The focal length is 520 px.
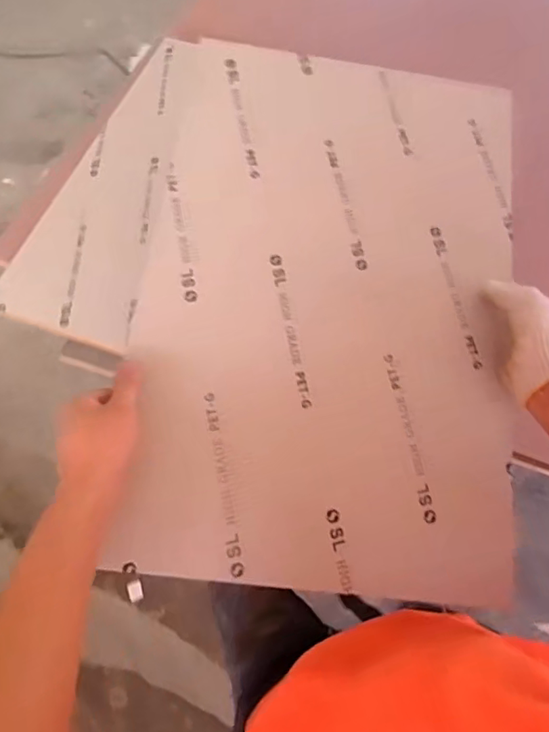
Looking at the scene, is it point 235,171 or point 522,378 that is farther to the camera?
point 235,171

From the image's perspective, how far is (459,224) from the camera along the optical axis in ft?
1.876

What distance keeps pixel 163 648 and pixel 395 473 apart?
3.642ft

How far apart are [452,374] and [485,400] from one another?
1.65 inches

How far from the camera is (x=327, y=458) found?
50.8cm

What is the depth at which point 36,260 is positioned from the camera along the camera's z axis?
796mm

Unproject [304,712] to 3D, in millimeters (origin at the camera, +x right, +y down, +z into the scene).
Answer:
(25, 258, 405)

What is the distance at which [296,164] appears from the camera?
1.940 feet

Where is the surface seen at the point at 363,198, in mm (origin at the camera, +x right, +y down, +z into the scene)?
(104, -193, 583)

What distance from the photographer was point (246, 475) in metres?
0.507

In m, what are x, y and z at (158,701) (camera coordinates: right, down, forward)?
(-0.268, 0.797, 1.333)

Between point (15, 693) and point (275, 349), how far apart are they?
12.87 inches

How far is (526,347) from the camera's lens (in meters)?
0.472

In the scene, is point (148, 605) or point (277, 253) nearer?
point (277, 253)

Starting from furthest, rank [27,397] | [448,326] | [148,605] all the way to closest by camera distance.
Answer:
[27,397] > [148,605] > [448,326]

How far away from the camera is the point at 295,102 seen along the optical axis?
607 mm

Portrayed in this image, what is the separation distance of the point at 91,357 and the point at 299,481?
1.525ft

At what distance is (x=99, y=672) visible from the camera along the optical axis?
1343 mm

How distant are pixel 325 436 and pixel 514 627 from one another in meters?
1.234

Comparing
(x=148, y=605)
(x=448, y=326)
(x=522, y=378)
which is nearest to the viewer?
(x=522, y=378)

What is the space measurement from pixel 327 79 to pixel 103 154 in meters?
0.436

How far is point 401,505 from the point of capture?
1.636 feet

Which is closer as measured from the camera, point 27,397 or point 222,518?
point 222,518
